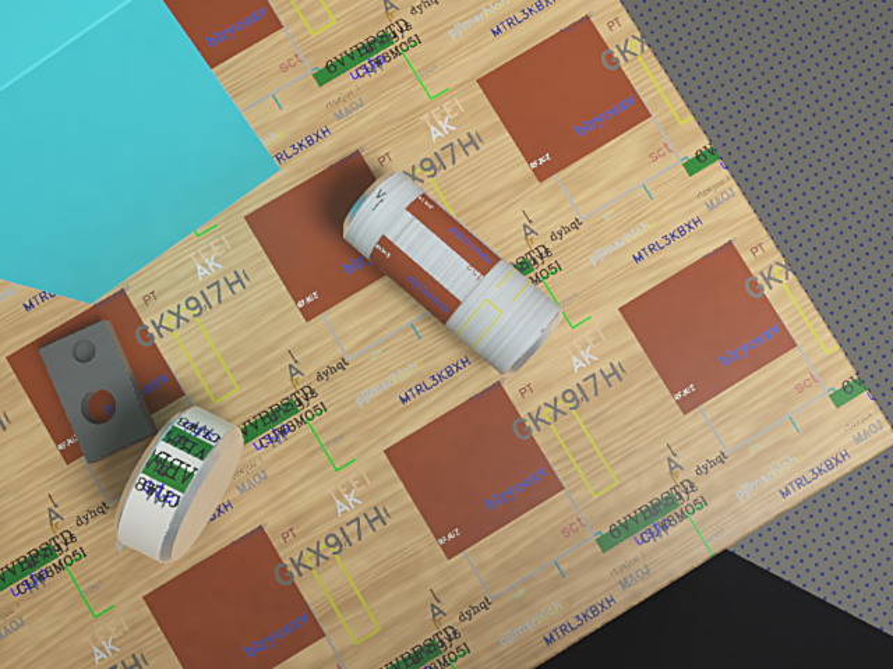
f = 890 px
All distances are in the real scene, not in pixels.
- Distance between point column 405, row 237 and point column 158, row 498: 7.6 inches
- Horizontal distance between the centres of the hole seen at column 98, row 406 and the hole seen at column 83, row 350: 1.4 inches
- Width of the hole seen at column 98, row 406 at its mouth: 0.8 inches
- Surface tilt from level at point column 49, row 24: 0 degrees
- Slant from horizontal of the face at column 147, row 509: 15 degrees
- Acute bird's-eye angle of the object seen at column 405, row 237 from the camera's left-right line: 41 degrees
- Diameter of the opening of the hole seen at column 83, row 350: 0.6 inches
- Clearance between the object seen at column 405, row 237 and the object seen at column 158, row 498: 4.9 inches
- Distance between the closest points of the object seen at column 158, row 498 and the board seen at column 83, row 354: 0.7 inches
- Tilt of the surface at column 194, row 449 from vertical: 51 degrees
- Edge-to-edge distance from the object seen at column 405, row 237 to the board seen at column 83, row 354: 6.1 inches
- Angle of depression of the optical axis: 86 degrees
